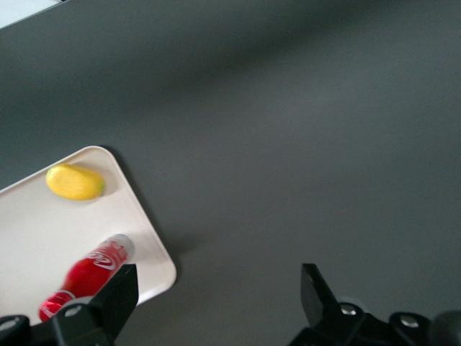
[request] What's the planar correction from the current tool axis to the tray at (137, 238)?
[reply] left: 15.1 centimetres, down: 9.4 centimetres
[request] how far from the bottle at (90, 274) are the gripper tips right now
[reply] approximately 23.8 centimetres
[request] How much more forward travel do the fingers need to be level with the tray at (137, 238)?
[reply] approximately 29.3 centimetres
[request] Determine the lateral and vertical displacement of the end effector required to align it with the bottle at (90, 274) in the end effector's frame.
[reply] left: 15.8 centimetres, down: 8.5 centimetres
